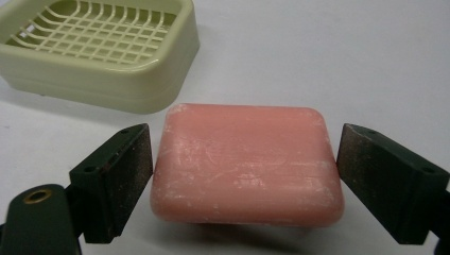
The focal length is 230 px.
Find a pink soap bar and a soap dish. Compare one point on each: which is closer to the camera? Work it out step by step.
Pink soap bar: at (245, 170), depth ≈ 8.0 cm
Soap dish: at (102, 53), depth ≈ 14.9 cm
Depths: 8.0 < 14.9
Closer: pink soap bar
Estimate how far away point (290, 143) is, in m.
0.086
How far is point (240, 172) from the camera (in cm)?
7.9
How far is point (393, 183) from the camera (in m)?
0.067
